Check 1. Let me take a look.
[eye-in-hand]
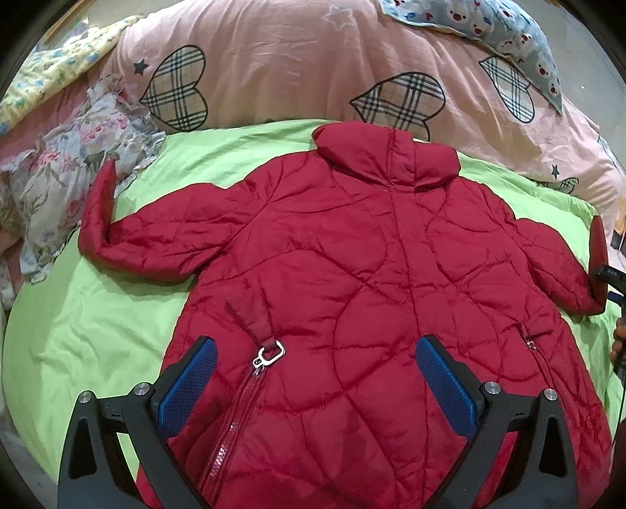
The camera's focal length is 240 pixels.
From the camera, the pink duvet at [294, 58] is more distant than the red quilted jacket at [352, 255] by 4.8 cm.
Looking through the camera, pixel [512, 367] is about 18.2 cm away.
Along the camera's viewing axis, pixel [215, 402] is 16.9 cm out.
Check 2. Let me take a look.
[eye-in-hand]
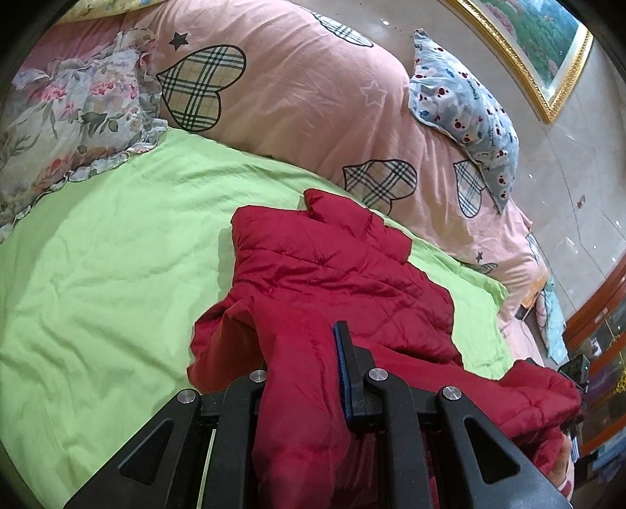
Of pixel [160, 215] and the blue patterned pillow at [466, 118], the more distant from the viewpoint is the blue patterned pillow at [466, 118].
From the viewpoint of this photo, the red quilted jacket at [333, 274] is 31.6 cm away.
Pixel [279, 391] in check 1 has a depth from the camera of 18.4 cm.
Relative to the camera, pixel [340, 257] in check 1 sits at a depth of 26.7 cm.
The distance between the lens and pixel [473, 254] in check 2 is 72.6 cm.
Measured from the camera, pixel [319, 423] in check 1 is 16.6 cm away.
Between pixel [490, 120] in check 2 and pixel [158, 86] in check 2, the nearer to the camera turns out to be pixel [158, 86] in check 2.
